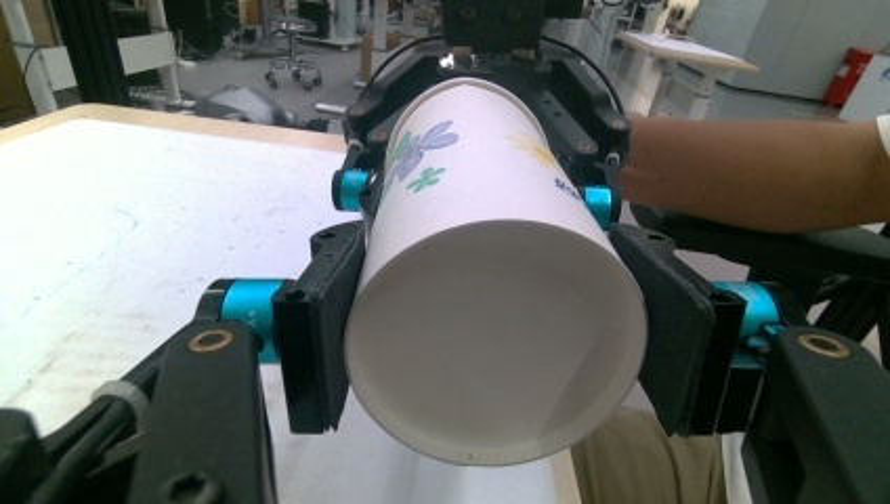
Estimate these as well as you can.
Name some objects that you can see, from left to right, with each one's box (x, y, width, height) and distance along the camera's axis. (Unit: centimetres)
white wooden table: [0, 105, 579, 399], 35.0 cm
white wooden table: [617, 32, 141, 88], 308.6 cm
red box: [823, 48, 52, 59], 414.7 cm

